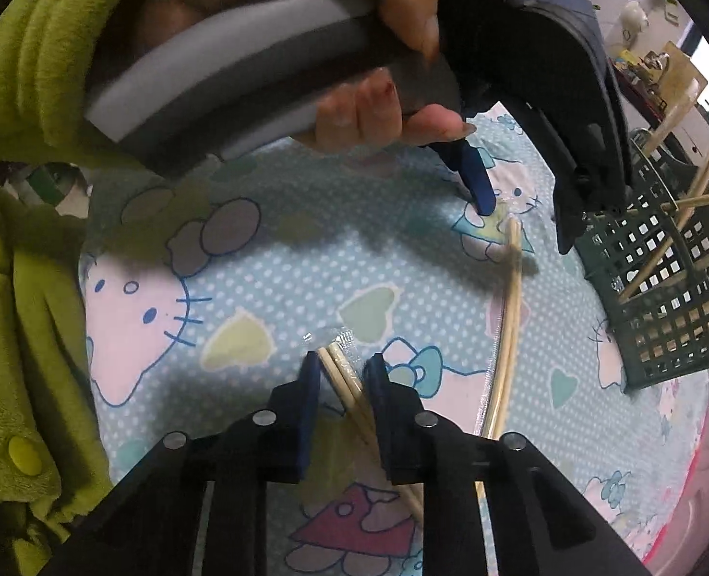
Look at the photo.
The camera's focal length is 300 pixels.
Input: Need depth of point column 306, row 314 from the camera. (in centimeters) Reply in plain English.
Output: The distance between the lens and point column 306, row 314 is 12.2 centimetres.
Input: Less than 25 centimetres from the camera: is that where point column 271, row 167 is?
Output: yep
Input: Is point column 291, row 242 nearer to the camera than point column 357, row 188, or the other way round? Reply in plain English.
Output: Out of point column 357, row 188 and point column 291, row 242, closest to the camera is point column 291, row 242.
Input: Estimate how far from the lens point column 463, row 264 is. (in centimeters) Reply in plain English.
Output: The z-distance from the camera to point column 463, row 264 is 15.0 centimetres.
Input: Is point column 341, row 355 less than 5 centimetres away from where the picture was taken?
Output: nope
